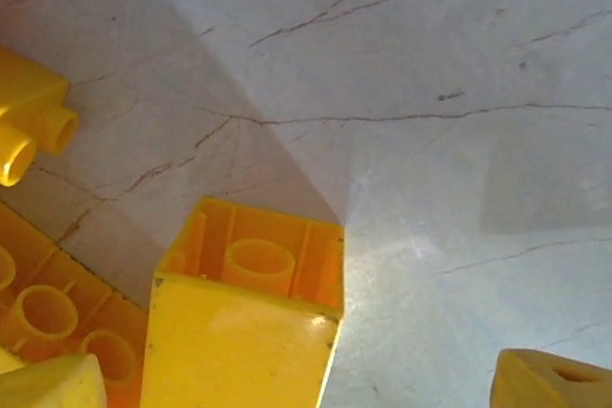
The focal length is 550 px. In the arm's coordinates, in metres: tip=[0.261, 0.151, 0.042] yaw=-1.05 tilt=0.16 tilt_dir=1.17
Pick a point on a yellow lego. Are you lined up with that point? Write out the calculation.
Yellow lego: pixel (246, 312)
Where the gripper would land: (296, 382)
Offset right in the picture ≈ -0.007 m
Offset up in the picture ≈ 0.013 m
Picture right, in the arm's axes = (cos(yaw), sin(yaw)) = (cos(-1.05), sin(-1.05)) = (0.498, -0.867)
Picture up, in the arm's axes = (-sin(yaw), cos(yaw)) = (0.867, 0.498)
Move = offset right · picture right + offset up · picture up = -0.007 · (0.498, -0.867) + 0.013 · (0.867, 0.498) = (0.008, 0.013) m
Goal = tip + move = (0.261, 0.151) + (0.008, 0.013) = (0.269, 0.164) m
Length of the move = √(0.008² + 0.013²) = 0.015 m
Lined up (within 0.02 m)? 0.015 < 0.02, so yes
